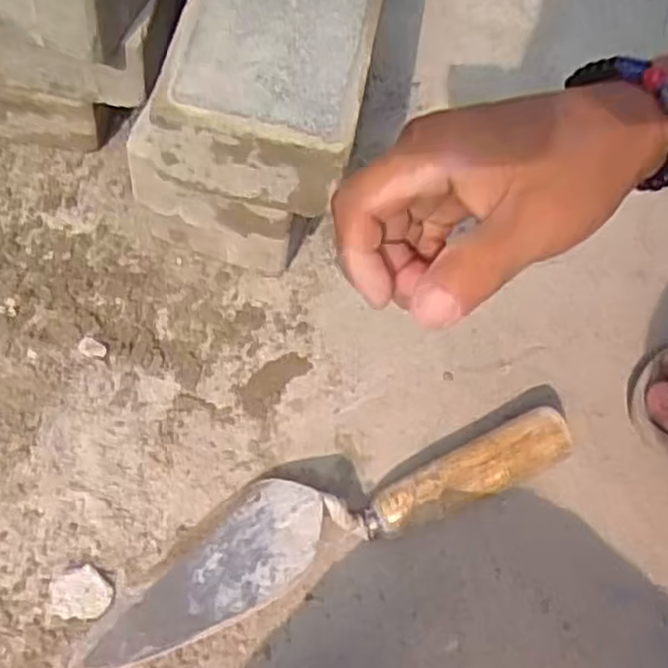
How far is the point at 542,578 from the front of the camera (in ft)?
1.566

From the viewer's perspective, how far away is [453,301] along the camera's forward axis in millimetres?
286

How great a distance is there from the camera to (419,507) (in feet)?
1.519

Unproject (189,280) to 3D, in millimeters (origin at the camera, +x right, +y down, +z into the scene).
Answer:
(-101, -38, 556)

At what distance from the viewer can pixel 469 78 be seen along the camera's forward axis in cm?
67.5

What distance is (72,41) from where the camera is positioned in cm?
45.3

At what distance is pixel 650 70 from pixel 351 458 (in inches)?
11.64

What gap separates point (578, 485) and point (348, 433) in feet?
0.481

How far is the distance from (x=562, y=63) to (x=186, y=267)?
1.326ft

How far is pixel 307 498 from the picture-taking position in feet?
1.482

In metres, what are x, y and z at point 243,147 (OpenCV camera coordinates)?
(-0.045, -0.094, 0.395)

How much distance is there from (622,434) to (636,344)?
71 mm

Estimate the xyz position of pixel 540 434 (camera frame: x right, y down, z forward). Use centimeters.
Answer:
(12.2, 5.9, 47.6)

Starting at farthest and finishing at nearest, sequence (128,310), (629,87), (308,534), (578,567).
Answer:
(128,310) → (578,567) → (308,534) → (629,87)

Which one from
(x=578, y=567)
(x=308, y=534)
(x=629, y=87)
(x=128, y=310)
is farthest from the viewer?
(x=128, y=310)

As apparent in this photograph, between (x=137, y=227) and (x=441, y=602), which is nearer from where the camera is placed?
(x=441, y=602)

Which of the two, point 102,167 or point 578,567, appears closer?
point 578,567

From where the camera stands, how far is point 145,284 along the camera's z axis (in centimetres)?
54.1

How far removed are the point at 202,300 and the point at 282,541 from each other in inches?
7.40

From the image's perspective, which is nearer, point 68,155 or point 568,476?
point 568,476

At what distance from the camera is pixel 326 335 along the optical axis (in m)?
0.544

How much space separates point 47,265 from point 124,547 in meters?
0.203

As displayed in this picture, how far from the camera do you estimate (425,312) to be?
11.38 inches
